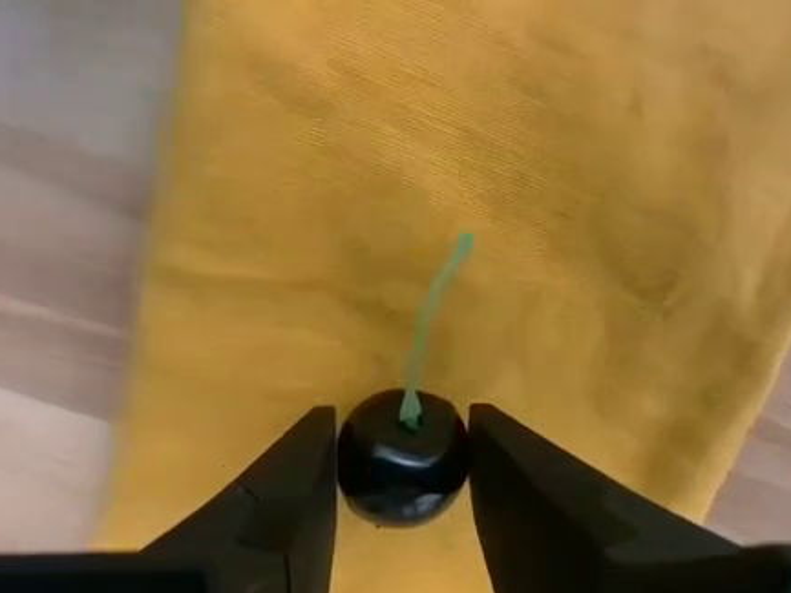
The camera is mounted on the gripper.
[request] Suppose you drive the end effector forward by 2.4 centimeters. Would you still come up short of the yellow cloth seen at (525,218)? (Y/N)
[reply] N
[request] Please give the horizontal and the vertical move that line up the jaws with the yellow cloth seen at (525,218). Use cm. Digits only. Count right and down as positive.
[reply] 2.0, -3.7
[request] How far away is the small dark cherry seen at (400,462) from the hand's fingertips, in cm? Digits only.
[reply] 1.0
